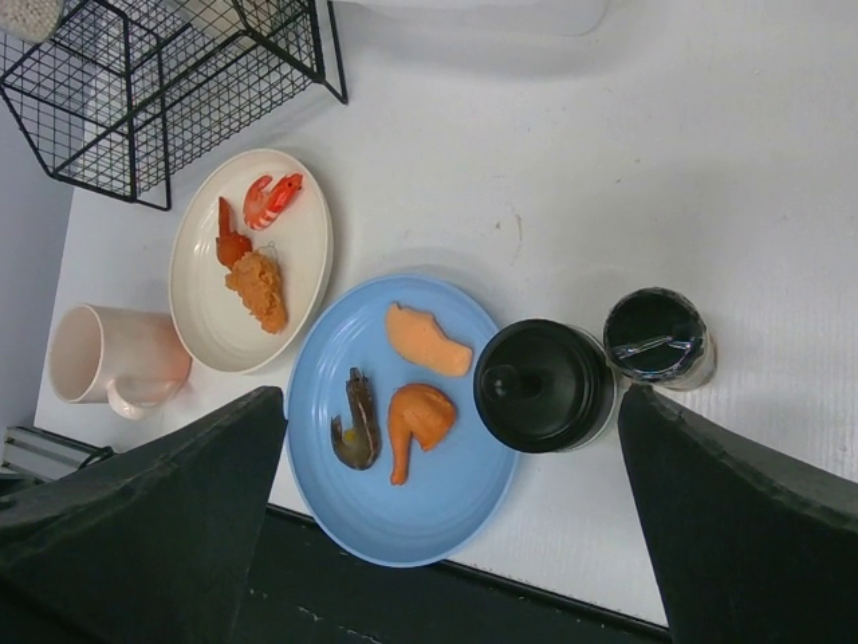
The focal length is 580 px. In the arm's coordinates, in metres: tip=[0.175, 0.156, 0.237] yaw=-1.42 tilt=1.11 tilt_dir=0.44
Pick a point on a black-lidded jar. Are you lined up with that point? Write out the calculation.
Black-lidded jar: pixel (544, 383)
Spot straight below the gripper: (592, 404)
Error right in the picture ≈ -0.020 m
Error up in the picture ≈ 0.010 m
Picture right, in the arm's axes = (cos(yaw), sin(yaw)) = (cos(-1.42), sin(-1.42)) = (0.150, -0.989)
Picture up, in the arm's axes = (-sin(yaw), cos(yaw)) = (0.989, 0.150)
Move = error right × picture right + error up × picture up = -0.020 × (0.150, -0.989) + 0.010 × (0.989, 0.150) = (0.007, 0.021) m
Goal = tip + move = (0.175, 0.156) + (0.007, 0.021) = (0.182, 0.177) m
Distance to move = √(0.007² + 0.021²) = 0.022 m
Lined up (within 0.02 m)? 0.022 ≥ 0.02, so no
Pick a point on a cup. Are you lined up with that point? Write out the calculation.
Cup: pixel (118, 356)
Spot straight below the gripper: (592, 404)
Error right in the picture ≈ -0.416 m
Error up in the picture ≈ 0.048 m
Picture right, in the arm's axes = (cos(yaw), sin(yaw)) = (cos(-1.42), sin(-1.42)) = (0.150, -0.989)
Picture up, in the arm's axes = (-sin(yaw), cos(yaw)) = (0.989, 0.150)
Move = error right × picture right + error up × picture up = -0.416 × (0.150, -0.989) + 0.048 × (0.989, 0.150) = (-0.015, 0.419) m
Goal = tip + move = (0.175, 0.156) + (-0.015, 0.419) = (0.160, 0.575) m
Distance to move = √((-0.015)² + 0.419²) = 0.419 m
Lined up (within 0.02 m)? 0.419 ≥ 0.02, so no
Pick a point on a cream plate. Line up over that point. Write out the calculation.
Cream plate: pixel (228, 342)
Spot straight below the gripper: (592, 404)
Error right in the picture ≈ -0.364 m
Error up in the picture ≈ 0.063 m
Picture right, in the arm's axes = (cos(yaw), sin(yaw)) = (cos(-1.42), sin(-1.42)) = (0.150, -0.989)
Picture up, in the arm's axes = (-sin(yaw), cos(yaw)) = (0.989, 0.150)
Move = error right × picture right + error up × picture up = -0.364 × (0.150, -0.989) + 0.063 × (0.989, 0.150) = (0.008, 0.369) m
Goal = tip + move = (0.175, 0.156) + (0.008, 0.369) = (0.183, 0.525) m
Distance to move = √(0.008² + 0.369²) = 0.369 m
Already lined up (within 0.02 m)? 0.369 ≥ 0.02, so no
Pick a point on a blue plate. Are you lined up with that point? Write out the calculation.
Blue plate: pixel (402, 526)
Spot straight below the gripper: (592, 404)
Error right in the picture ≈ -0.170 m
Error up in the picture ≈ -0.081 m
Picture right, in the arm's axes = (cos(yaw), sin(yaw)) = (cos(-1.42), sin(-1.42)) = (0.150, -0.989)
Picture up, in the arm's axes = (-sin(yaw), cos(yaw)) = (0.989, 0.150)
Move = error right × picture right + error up × picture up = -0.170 × (0.150, -0.989) + (-0.081) × (0.989, 0.150) = (-0.106, 0.156) m
Goal = tip + move = (0.175, 0.156) + (-0.106, 0.156) = (0.069, 0.312) m
Distance to move = √((-0.106)² + 0.156²) = 0.189 m
Lined up (within 0.02 m)? 0.189 ≥ 0.02, so no
